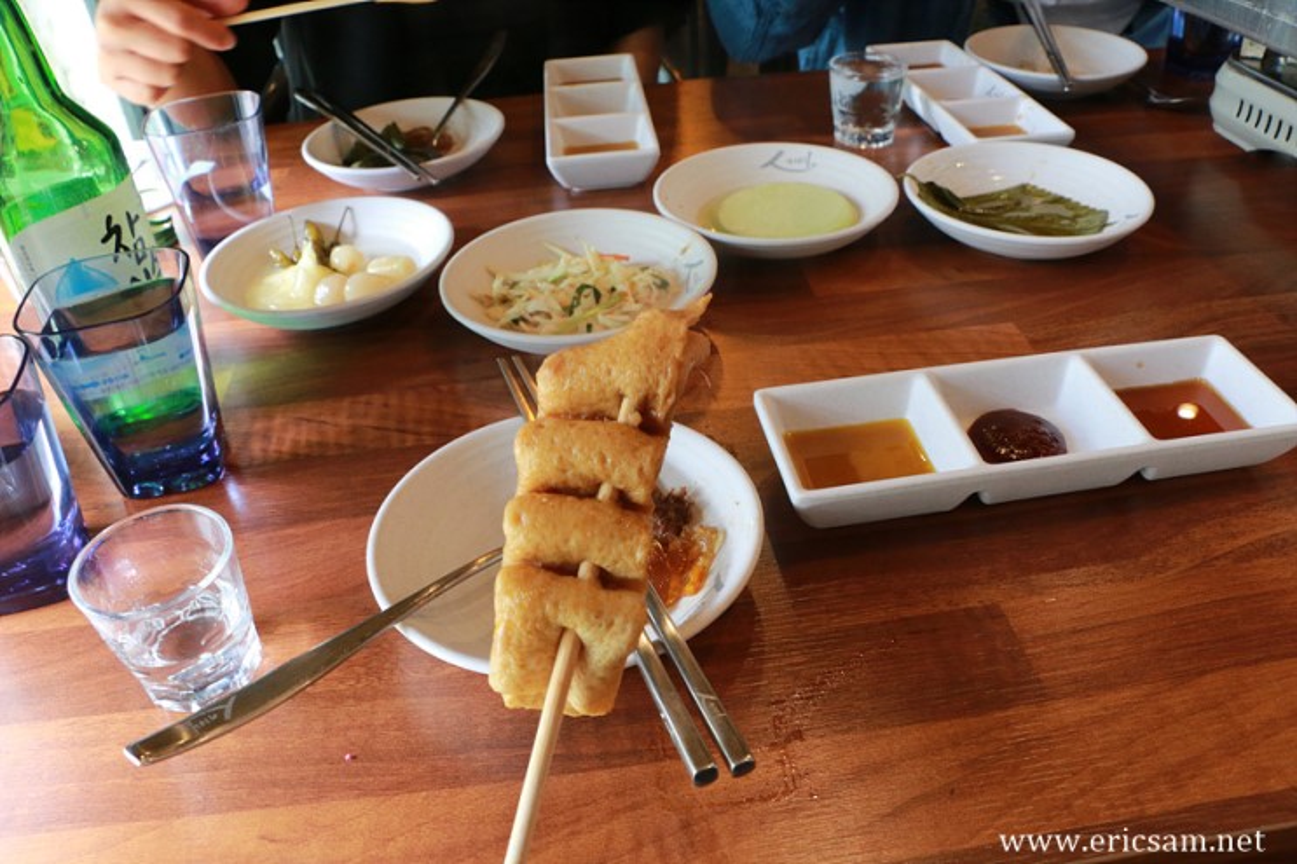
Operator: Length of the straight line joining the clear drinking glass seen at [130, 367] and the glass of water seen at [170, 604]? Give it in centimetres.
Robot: 12.5cm
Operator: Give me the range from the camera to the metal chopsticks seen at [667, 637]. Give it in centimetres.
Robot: 36.6cm
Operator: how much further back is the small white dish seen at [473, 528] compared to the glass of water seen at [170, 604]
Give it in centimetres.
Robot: 7.1cm
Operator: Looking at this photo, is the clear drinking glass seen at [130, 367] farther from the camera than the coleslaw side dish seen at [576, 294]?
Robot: no
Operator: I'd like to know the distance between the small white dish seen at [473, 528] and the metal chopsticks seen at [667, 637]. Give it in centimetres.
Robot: 10.5cm
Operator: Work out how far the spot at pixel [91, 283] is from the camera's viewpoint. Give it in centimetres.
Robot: 48.1cm
